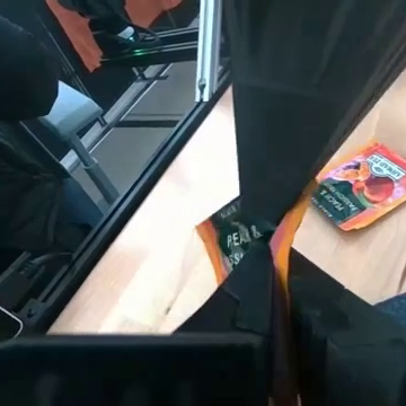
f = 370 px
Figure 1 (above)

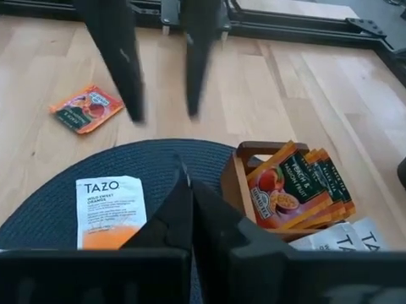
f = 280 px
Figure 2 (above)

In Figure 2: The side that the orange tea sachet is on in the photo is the left.
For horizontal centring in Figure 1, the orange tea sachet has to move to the left.
